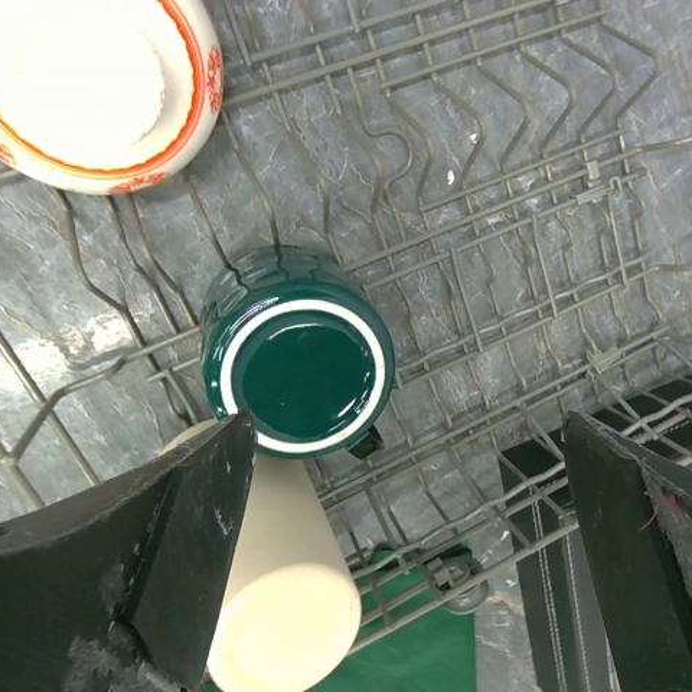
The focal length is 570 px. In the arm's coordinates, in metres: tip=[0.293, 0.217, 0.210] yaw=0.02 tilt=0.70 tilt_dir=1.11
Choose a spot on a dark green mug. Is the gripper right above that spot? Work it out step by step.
Dark green mug: pixel (297, 346)
Where the gripper would land: (325, 343)
Error right in the image ~ -0.012 m
Error up in the image ~ 0.000 m
Image right, in the arm's axes = (cos(yaw), sin(yaw)) = (cos(0.02), sin(0.02)) = (1.000, 0.020)
Image up, in the arm's axes = (-sin(yaw), cos(yaw)) = (-0.020, 1.000)
Move = error right * image right + error up * image up = -0.012 * (1.000, 0.020) + 0.000 * (-0.020, 1.000) = (-0.012, 0.000) m
New position = tip + move = (0.293, 0.217) + (-0.012, 0.000) = (0.281, 0.217) m
Distance to move = sqrt((-0.012)**2 + 0.000**2) = 0.012 m
Lined up (within 0.02 m)? 0.012 < 0.02, so yes
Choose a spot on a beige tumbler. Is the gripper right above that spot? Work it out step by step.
Beige tumbler: pixel (289, 623)
Where the gripper would land: (325, 343)
Error right in the image ~ -0.029 m
Error up in the image ~ -0.096 m
Image right, in the arm's axes = (cos(yaw), sin(yaw)) = (cos(0.02), sin(0.02)) = (1.000, 0.020)
Image up, in the arm's axes = (-sin(yaw), cos(yaw)) = (-0.020, 1.000)
Move = error right * image right + error up * image up = -0.029 * (1.000, 0.020) + (-0.096) * (-0.020, 1.000) = (-0.027, -0.097) m
New position = tip + move = (0.293, 0.217) + (-0.027, -0.097) = (0.266, 0.120) m
Distance to move = sqrt((-0.027)**2 + (-0.097)**2) = 0.101 m
Lined up (within 0.02 m)? 0.101 >= 0.02, so no
